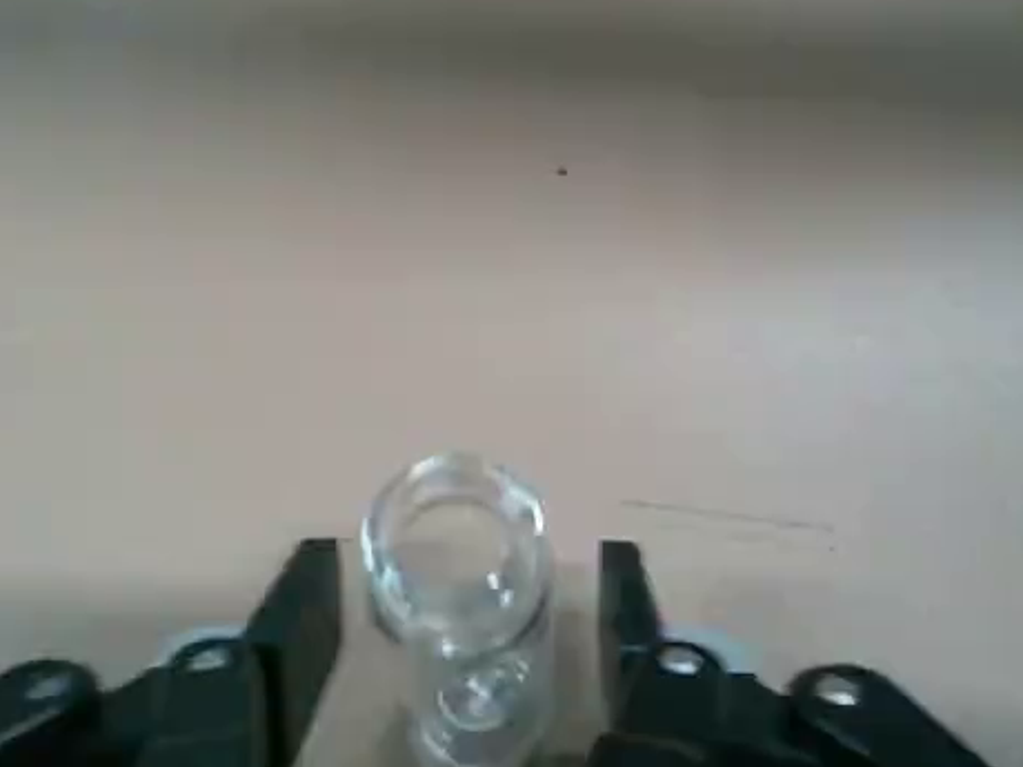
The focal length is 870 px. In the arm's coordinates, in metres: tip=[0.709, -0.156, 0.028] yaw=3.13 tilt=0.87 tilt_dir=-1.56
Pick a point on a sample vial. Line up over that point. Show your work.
Sample vial: pixel (463, 612)
Spot straight below the gripper: (471, 578)
Error right in the picture ≈ 0.002 m
Error up in the picture ≈ -0.017 m
Picture right, in the arm's axes = (cos(yaw), sin(yaw)) = (cos(3.13), sin(3.13)) = (-1.000, 0.012)
Picture up, in the arm's axes = (-sin(yaw), cos(yaw)) = (-0.012, -1.000)
Move = error right × picture right + error up × picture up = 0.002 × (-1.000, 0.012) + (-0.017) × (-0.012, -1.000) = (-0.002, 0.017) m
New position = tip + move = (0.709, -0.156) + (-0.002, 0.017) = (0.707, -0.139) m
Distance to move = √((-0.002)² + 0.017²) = 0.017 m
Lined up before moving (within 0.02 m)? 0.017 < 0.02, so yes
